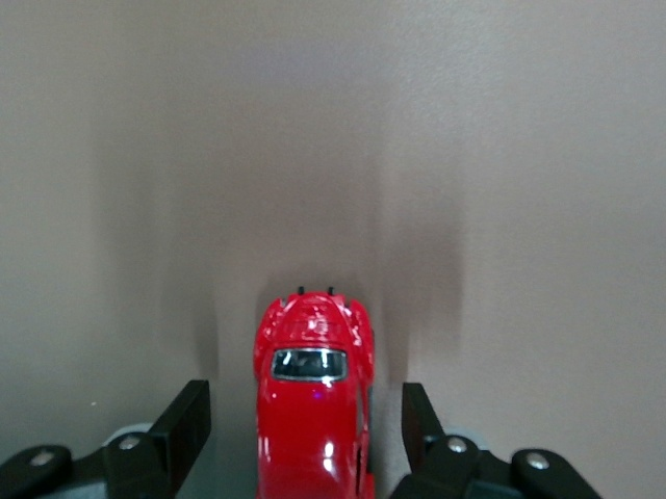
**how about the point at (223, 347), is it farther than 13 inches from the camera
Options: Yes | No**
No

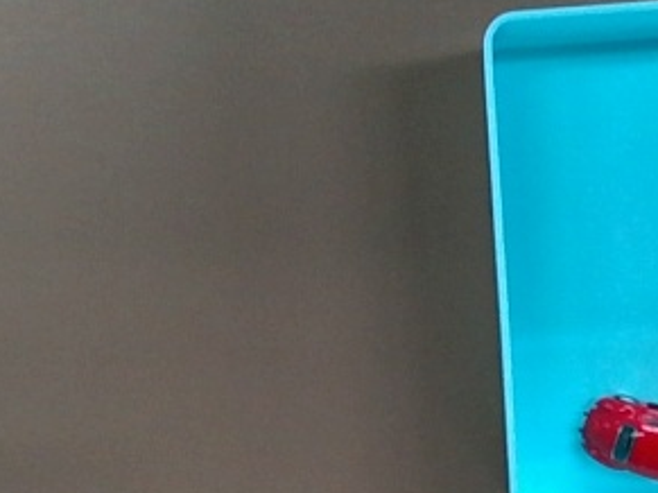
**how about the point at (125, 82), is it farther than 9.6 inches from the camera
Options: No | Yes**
Yes

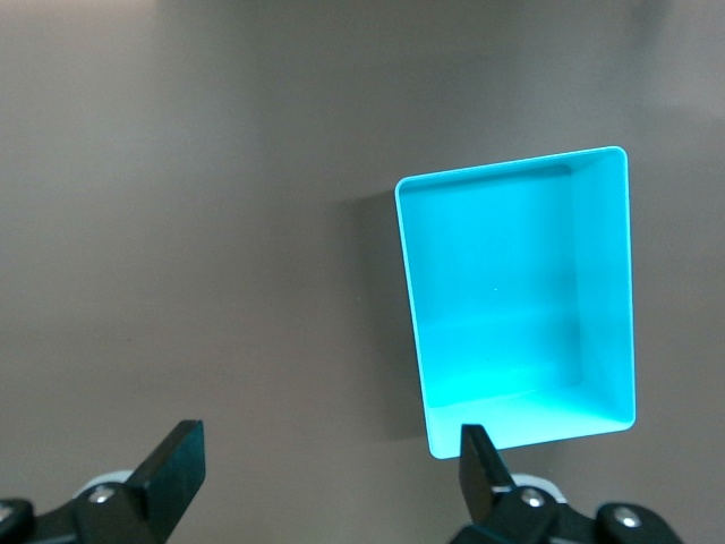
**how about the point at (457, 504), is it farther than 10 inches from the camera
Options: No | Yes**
Yes

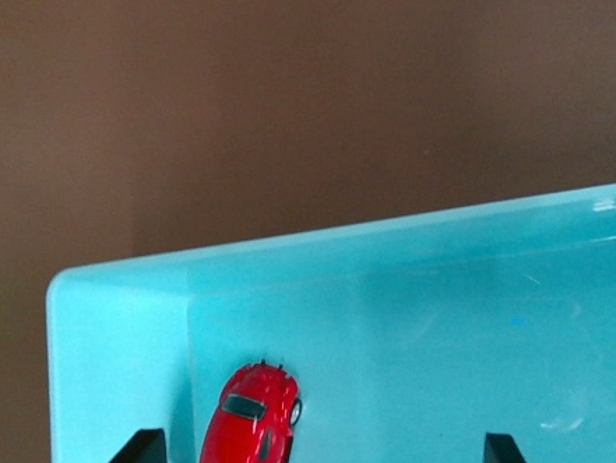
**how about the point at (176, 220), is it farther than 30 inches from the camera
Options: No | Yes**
No

